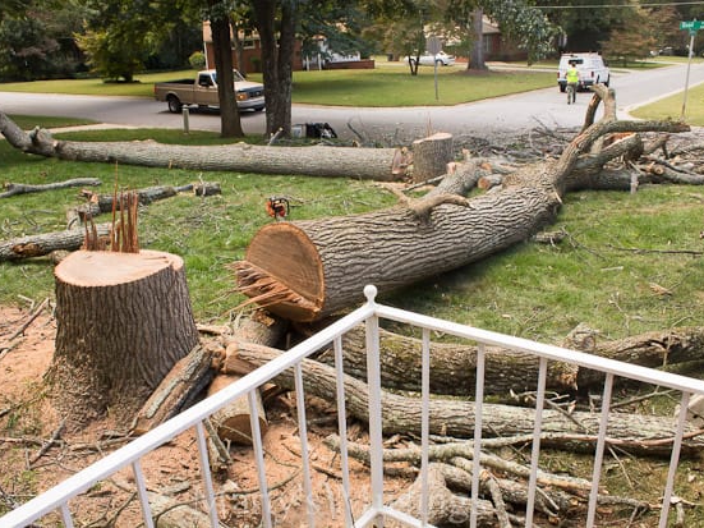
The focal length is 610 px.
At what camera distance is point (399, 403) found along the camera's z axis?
3.93 metres

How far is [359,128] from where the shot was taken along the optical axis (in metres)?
17.4

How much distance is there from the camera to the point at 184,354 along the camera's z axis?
13.4ft

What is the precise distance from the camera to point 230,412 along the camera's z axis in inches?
144

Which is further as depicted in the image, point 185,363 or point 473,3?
point 473,3

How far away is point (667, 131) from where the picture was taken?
911cm

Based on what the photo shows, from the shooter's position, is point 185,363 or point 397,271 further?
point 397,271

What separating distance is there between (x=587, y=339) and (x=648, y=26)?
4548cm

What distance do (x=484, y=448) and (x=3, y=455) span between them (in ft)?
9.40

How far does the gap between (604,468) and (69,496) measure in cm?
313

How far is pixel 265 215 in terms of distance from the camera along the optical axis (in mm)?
8626

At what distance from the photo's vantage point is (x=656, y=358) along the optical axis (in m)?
4.40

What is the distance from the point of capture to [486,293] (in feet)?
20.0

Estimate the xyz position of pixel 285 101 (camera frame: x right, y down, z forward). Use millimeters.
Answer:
(-1615, -3942, 14869)

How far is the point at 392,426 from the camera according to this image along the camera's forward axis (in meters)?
3.85

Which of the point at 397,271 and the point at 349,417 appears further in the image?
the point at 397,271

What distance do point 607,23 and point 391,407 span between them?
4677 cm

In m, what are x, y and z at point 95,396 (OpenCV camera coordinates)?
(-1.64, 0.85, 3.89)

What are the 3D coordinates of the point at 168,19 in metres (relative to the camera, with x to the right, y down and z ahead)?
(-5.16, -6.85, 17.10)

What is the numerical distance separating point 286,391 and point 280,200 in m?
3.77

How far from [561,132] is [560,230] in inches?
283

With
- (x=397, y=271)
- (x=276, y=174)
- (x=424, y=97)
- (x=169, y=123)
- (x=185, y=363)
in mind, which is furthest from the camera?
(x=424, y=97)

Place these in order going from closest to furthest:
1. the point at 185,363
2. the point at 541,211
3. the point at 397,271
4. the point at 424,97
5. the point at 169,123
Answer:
the point at 185,363, the point at 397,271, the point at 541,211, the point at 169,123, the point at 424,97
